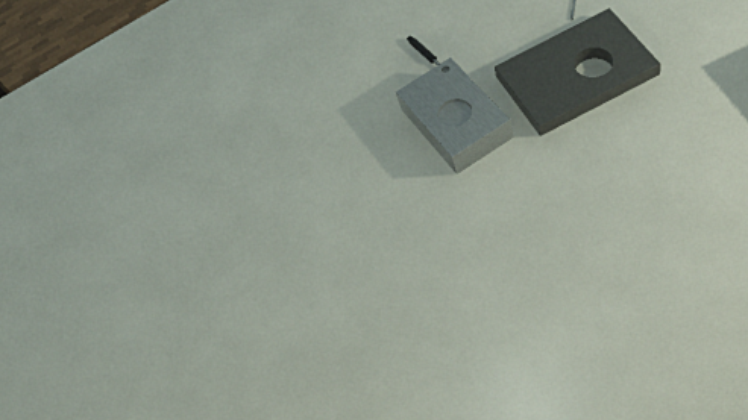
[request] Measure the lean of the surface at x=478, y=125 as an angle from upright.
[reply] About 89°
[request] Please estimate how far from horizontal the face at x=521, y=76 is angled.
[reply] About 0°
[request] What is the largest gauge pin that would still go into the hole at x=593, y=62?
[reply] About 34 mm
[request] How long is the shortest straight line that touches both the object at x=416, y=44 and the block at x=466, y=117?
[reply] About 12 mm
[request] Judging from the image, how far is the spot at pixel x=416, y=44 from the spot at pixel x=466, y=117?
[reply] About 116 mm
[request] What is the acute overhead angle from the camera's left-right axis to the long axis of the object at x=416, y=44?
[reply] About 55°
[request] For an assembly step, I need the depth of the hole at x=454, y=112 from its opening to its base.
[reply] About 4 mm
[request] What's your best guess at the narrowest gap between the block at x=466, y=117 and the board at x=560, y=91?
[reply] About 20 mm
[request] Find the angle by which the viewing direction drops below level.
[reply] About 56°
